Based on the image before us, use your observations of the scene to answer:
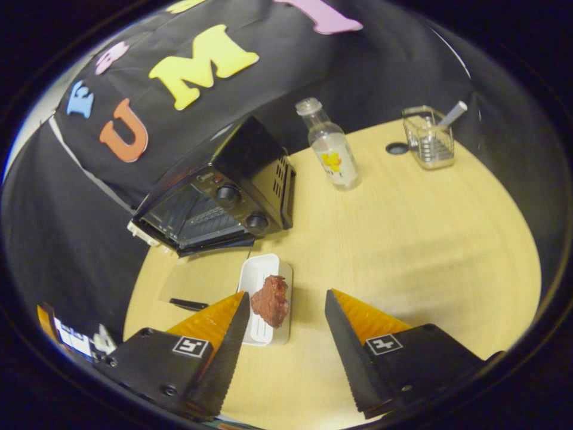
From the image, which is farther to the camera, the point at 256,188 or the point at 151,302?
the point at 151,302

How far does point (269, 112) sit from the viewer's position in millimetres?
515

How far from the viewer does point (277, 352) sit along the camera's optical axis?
0.660 ft

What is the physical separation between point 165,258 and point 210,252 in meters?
0.32

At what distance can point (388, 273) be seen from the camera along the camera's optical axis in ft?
0.68

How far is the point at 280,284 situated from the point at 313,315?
97mm

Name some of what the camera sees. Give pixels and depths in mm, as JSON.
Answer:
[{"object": "food", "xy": [270, 299], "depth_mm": 166}, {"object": "lowered door", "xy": [199, 280], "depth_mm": 388}, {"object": "tabletop", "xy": [413, 250], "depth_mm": 207}, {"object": "bottle", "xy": [330, 147], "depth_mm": 277}, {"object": "holder", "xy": [428, 140], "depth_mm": 230}, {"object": "white tray", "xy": [257, 276], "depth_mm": 290}]

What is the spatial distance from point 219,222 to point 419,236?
395 mm

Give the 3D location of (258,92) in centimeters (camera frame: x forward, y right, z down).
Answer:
(46.5, -8.4, -42.2)

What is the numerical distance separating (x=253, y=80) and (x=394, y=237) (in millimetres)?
583

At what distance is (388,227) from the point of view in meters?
0.25

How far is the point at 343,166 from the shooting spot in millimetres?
300

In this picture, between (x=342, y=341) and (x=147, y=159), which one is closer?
(x=342, y=341)

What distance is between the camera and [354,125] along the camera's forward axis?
51.8 centimetres

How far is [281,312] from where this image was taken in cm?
16.3

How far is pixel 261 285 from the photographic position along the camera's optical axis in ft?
0.93

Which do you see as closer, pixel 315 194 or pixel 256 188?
pixel 256 188

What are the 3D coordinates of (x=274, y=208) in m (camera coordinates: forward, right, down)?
(0.319, -0.019, -0.013)
